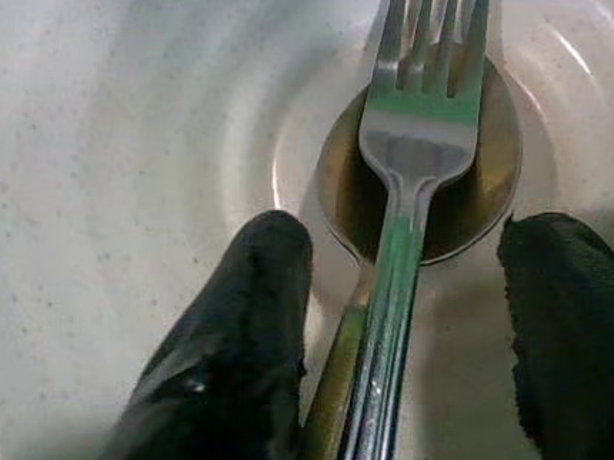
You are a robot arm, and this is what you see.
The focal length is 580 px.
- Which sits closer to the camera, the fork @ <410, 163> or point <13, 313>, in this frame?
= point <13, 313>
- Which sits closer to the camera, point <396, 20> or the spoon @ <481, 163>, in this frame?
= spoon @ <481, 163>
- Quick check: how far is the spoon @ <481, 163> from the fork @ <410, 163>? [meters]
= 0.020
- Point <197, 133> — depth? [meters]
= 0.130
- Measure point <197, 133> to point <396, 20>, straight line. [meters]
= 0.057
